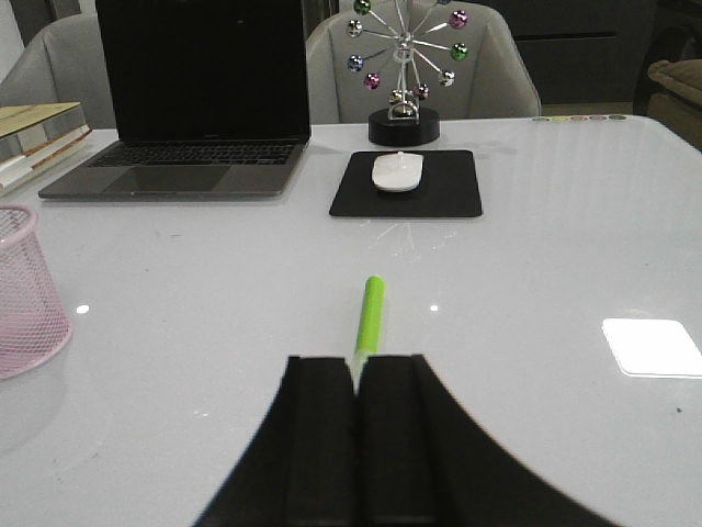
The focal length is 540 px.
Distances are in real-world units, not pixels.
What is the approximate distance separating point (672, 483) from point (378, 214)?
0.36 meters

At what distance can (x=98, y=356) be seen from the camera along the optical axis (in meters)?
0.40

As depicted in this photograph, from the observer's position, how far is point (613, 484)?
0.28 metres

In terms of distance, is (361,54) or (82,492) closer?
(82,492)

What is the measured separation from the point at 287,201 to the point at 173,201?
137mm

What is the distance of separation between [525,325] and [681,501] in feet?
0.49

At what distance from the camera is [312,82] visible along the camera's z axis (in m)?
0.99

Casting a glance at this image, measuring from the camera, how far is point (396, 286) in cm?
45.5

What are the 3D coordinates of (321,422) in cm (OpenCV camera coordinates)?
(-0.4, 2.9, 9.3)

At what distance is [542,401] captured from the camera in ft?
1.10

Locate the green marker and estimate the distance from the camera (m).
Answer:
(372, 316), 0.398 m

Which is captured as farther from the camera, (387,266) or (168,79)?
(168,79)

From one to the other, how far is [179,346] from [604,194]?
0.46 meters

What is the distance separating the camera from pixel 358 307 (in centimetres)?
43.2

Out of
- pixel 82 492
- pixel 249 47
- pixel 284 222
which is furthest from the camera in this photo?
pixel 249 47

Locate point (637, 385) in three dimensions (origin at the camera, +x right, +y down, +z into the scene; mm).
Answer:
(182, 85, 342)

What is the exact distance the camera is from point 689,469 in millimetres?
287

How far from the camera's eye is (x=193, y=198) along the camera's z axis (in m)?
0.64
